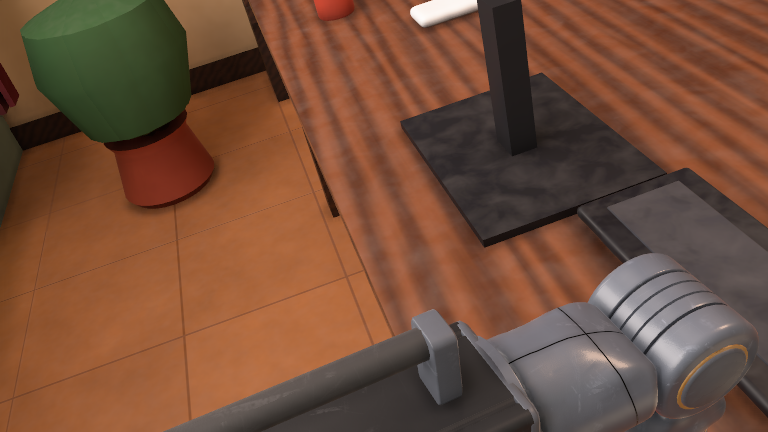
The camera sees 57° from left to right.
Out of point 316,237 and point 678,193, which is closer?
point 678,193

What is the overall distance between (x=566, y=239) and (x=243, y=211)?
178.2 cm

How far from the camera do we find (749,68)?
110.9cm

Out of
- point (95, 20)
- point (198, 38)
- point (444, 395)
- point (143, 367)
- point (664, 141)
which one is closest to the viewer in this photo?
point (444, 395)

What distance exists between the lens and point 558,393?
32.0 centimetres

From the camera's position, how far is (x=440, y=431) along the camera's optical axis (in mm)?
299

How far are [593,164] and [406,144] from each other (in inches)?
12.21

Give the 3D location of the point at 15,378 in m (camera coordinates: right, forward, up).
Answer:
(-1.075, 2.078, -0.474)

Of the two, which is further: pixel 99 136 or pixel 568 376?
pixel 99 136

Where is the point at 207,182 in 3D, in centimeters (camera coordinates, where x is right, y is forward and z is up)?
(-67.6, 272.9, 12.8)

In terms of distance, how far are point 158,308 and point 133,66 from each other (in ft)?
2.532

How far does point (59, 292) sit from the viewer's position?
7.784ft

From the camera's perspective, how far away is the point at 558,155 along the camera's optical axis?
3.327 ft

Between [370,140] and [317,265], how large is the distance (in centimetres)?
104.9

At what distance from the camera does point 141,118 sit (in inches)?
94.19

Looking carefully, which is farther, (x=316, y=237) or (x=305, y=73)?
(x=316, y=237)

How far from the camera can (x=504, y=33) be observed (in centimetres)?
92.9

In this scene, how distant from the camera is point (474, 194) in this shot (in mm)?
984

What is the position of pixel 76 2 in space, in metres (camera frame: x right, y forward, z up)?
(-0.980, 2.271, 0.681)

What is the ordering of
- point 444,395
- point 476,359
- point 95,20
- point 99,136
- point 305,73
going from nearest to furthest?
1. point 444,395
2. point 476,359
3. point 305,73
4. point 95,20
5. point 99,136

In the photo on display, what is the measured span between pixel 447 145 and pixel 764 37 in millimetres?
565

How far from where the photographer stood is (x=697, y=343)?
331mm

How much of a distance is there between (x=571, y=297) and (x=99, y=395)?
1.558m
